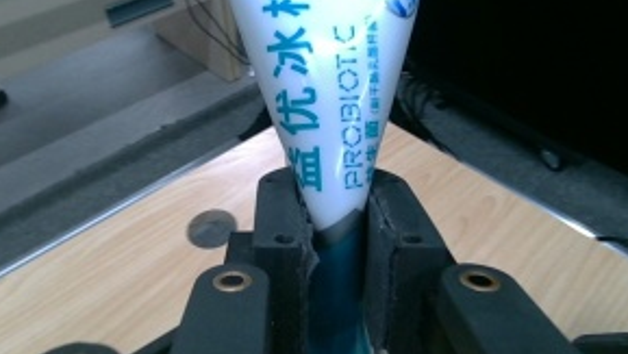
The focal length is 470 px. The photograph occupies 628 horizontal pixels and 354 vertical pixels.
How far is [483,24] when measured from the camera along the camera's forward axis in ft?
4.38

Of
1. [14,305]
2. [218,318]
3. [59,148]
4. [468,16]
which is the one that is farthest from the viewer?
[59,148]

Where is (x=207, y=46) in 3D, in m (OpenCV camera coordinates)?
(-0.389, -0.474, 1.696)

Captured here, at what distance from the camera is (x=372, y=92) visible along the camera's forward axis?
0.08 m

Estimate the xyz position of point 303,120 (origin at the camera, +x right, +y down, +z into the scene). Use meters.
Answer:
(-0.002, -0.010, 0.084)

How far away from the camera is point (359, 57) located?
80 mm

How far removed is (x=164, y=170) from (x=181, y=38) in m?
0.68

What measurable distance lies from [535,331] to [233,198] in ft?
1.43

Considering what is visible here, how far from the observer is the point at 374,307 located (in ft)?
0.29

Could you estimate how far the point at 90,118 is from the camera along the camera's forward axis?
1.56 meters

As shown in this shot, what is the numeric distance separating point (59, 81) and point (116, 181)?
660 mm

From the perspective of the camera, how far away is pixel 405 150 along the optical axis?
53.0 centimetres

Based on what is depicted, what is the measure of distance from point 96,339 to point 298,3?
0.38 m

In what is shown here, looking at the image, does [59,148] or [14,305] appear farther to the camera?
[59,148]

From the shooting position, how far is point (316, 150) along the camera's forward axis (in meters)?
0.09

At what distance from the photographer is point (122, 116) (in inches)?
61.67

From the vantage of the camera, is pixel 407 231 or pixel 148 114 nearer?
pixel 407 231

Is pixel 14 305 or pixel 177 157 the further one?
pixel 177 157

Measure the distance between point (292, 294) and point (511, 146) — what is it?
1556 mm

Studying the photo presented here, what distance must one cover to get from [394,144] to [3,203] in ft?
4.06

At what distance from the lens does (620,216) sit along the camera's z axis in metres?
1.29

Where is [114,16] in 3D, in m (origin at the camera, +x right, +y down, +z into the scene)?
(-0.570, -0.458, 1.306)

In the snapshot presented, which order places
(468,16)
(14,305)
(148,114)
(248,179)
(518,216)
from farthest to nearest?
(148,114)
(468,16)
(248,179)
(518,216)
(14,305)
